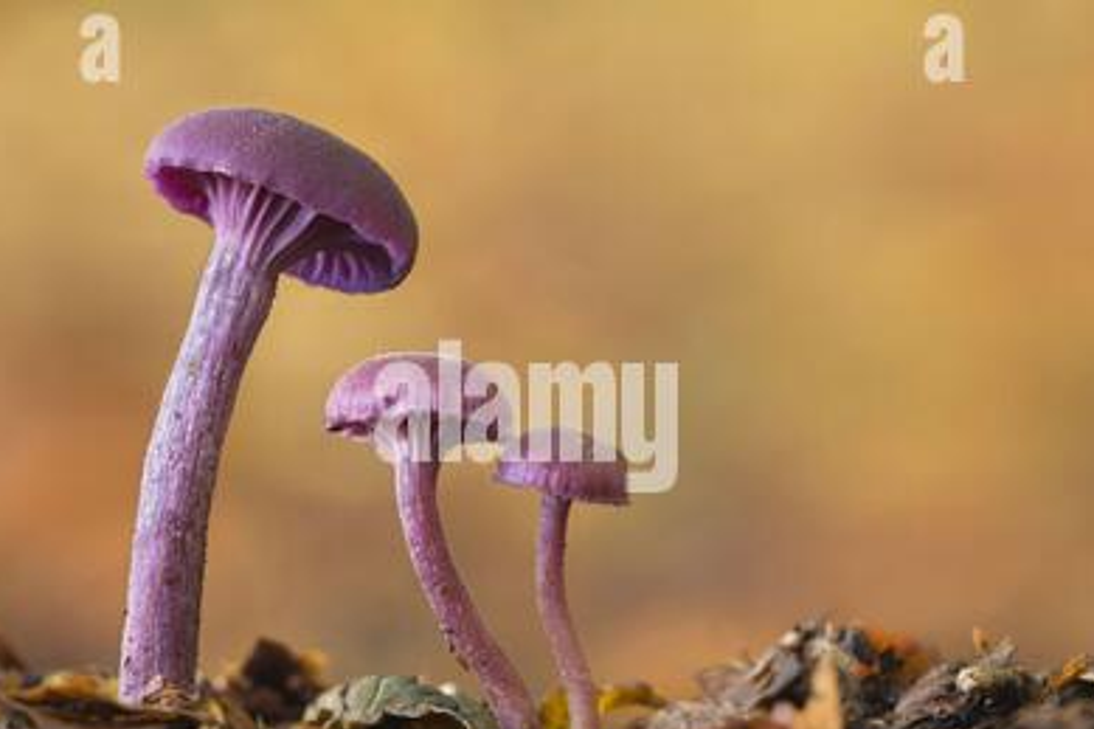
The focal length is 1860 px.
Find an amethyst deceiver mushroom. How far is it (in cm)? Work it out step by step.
Location: (254, 246)
Endpoints: (125, 696), (299, 122)
Span in pixels = √((299 - 125)² + (696 - 122)²) = 600 px
Physical span ≈ 7.9 cm
Distance = focal length × physical span / span in pixels = 1860 × 7.9 / 600 = 24.5 cm
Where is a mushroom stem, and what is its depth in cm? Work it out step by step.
Location: (187, 474)
Endpoints: (142, 699), (232, 243)
Span in pixels = √((232 - 142)² + (699 - 243)²) = 465 px
Physical span ≈ 6.1 cm
Distance = focal length × physical span / span in pixels = 1860 × 6.1 / 465 = 24.4 cm
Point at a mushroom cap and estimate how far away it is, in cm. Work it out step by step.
Location: (299, 181)
Endpoints: (167, 128), (414, 249)
Span in pixels = √((414 - 167)² + (249 - 128)²) = 275 px
Physical span ≈ 3.5 cm
Distance = focal length × physical span / span in pixels = 1860 × 3.5 / 275 = 23.7 cm
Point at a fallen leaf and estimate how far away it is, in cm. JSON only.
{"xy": [403, 724], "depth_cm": 23.4}
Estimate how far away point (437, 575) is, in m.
0.252
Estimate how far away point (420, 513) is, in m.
0.253
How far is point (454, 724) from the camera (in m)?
0.235
